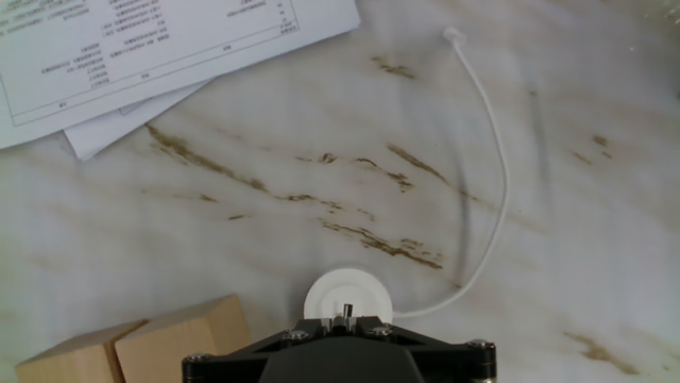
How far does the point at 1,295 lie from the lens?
1.155ft

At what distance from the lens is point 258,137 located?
0.341 m

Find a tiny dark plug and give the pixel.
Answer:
[347,310]

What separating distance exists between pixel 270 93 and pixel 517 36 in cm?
17.5

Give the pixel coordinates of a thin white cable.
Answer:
(503,161)

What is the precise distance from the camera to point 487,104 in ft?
1.084

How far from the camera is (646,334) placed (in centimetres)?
32.7

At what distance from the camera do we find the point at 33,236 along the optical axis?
13.80 inches

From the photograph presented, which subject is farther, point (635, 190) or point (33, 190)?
point (33, 190)

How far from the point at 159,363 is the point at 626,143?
33.2cm

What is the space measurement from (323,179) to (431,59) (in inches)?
4.42

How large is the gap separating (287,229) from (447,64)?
0.160 meters

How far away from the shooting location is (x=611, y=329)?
0.328 metres

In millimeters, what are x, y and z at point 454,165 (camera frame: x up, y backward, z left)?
(23, -333, -76)

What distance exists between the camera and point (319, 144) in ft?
1.110

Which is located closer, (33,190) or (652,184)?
(652,184)

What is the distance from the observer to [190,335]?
28.5cm

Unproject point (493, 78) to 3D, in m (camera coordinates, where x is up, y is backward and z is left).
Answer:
(0.083, -0.331, -0.103)
